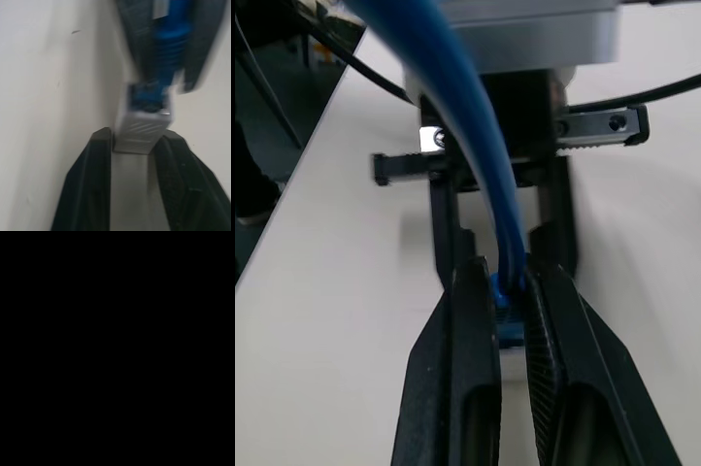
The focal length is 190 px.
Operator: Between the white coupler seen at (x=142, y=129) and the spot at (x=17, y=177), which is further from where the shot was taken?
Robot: the spot at (x=17, y=177)
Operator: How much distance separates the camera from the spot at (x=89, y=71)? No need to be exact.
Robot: about 127 mm
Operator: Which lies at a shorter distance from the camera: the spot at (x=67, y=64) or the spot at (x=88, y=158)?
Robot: the spot at (x=88, y=158)
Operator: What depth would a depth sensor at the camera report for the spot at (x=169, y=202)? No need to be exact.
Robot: about 69 mm
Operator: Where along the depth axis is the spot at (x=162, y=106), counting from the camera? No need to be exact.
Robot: about 70 mm
